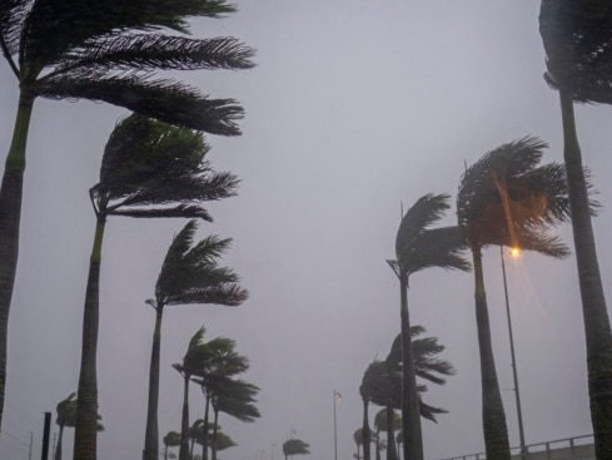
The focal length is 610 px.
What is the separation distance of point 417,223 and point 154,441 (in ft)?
40.3

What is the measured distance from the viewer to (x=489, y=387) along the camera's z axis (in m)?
16.3

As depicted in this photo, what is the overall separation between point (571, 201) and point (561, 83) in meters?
2.53

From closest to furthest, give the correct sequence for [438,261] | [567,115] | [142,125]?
[567,115], [142,125], [438,261]

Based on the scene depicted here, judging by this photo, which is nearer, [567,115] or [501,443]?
[567,115]

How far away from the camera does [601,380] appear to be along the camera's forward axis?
10489 millimetres

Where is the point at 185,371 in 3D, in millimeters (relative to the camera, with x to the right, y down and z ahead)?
(-5605, 6597, 28298)

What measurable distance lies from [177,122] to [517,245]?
417 inches

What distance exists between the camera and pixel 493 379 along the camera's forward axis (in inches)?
647

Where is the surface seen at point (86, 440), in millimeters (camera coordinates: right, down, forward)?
(-5229, 5021, 14504)

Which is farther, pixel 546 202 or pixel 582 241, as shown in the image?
pixel 546 202

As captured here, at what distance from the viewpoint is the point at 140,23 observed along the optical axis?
420 inches

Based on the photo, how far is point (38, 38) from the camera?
10162 mm

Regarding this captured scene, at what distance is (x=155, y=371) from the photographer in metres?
21.5

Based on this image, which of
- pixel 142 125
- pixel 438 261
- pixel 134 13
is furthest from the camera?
pixel 438 261

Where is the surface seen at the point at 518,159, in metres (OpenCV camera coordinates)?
(5.71, -1.88, 16.22)

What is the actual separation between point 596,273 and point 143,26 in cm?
938

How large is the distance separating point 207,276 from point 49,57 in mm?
11822

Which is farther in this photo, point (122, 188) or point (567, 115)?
point (122, 188)

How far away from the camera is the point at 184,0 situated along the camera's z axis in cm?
1044

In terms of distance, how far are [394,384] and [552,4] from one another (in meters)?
22.9

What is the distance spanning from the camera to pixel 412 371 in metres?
20.4

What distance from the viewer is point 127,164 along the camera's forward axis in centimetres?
1521
